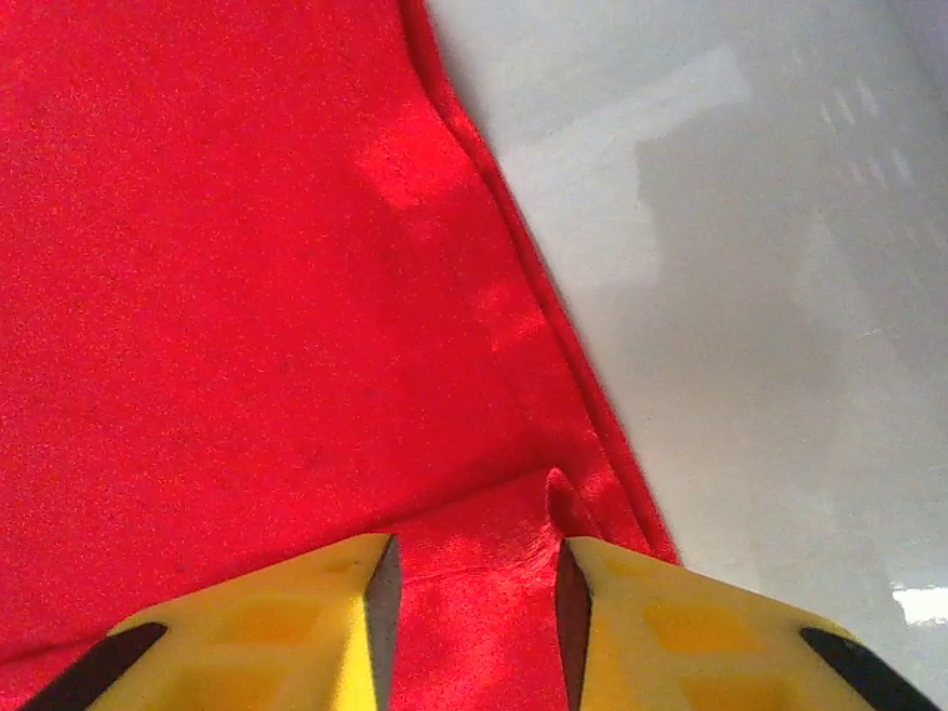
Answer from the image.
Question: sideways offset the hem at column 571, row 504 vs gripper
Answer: 2.0 cm to the right

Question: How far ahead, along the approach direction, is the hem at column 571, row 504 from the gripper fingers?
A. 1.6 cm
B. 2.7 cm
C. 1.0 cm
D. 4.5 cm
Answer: B

